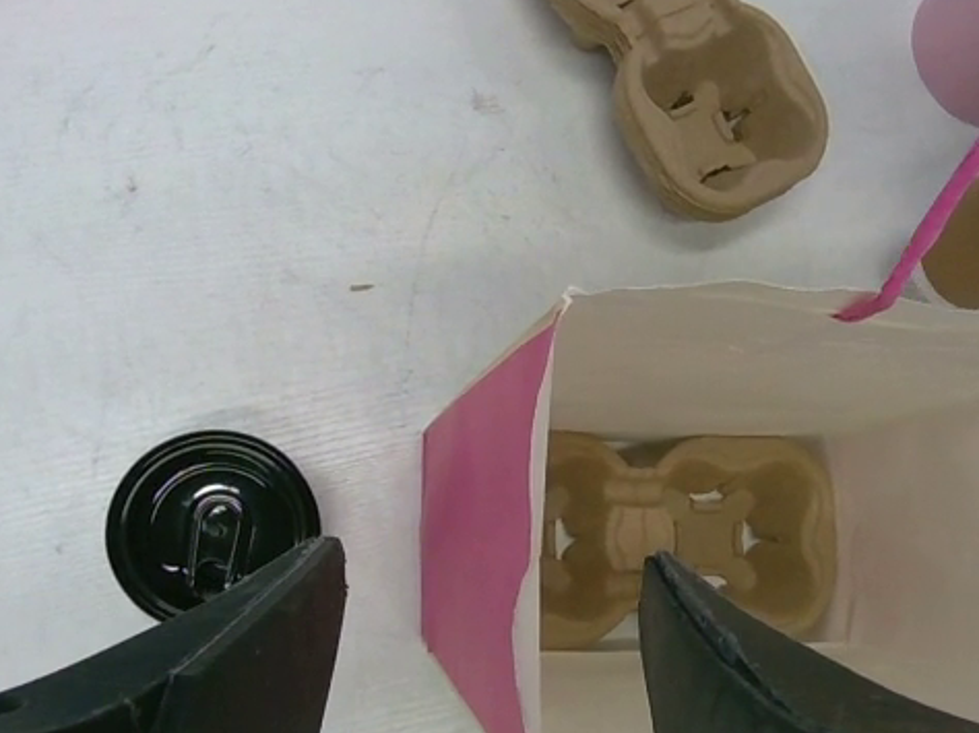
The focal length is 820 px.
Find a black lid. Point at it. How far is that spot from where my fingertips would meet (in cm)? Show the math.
Where the fingertips would meet: at (488, 563), depth ≈ 14.9 cm
Black lid: at (211, 506), depth ≈ 36.8 cm
Forward = object depth - fingertip depth = 36.8 - 14.9 = 21.9 cm
Right of the fingertips ≈ -13.3 cm
Down from the fingertips ≈ 0.0 cm
Total distance = √(forward² + right² + down²) = √(21.9² + (-13.3)² + 0.0²) = 25.6 cm
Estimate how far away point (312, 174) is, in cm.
43.1
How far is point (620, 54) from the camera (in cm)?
42.6
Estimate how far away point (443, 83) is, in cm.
45.2
